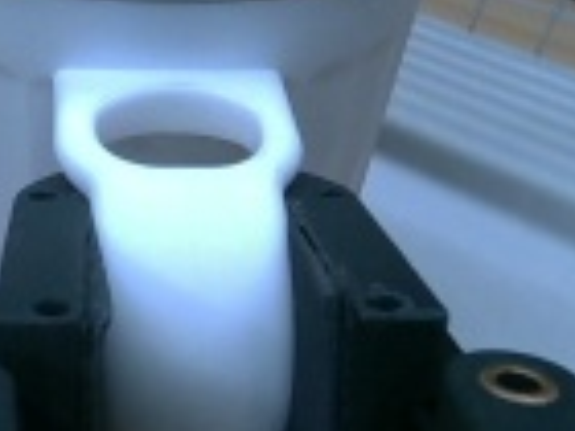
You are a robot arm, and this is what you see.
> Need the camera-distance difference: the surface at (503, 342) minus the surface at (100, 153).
16.2cm.
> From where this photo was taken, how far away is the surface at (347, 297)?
7.8cm.
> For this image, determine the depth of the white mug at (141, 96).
9.9cm.
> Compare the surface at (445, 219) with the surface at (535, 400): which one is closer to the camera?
The surface at (535, 400).
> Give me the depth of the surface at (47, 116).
10.9cm.
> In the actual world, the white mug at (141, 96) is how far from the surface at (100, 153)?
1.2cm.
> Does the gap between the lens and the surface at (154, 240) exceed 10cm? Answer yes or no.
No.
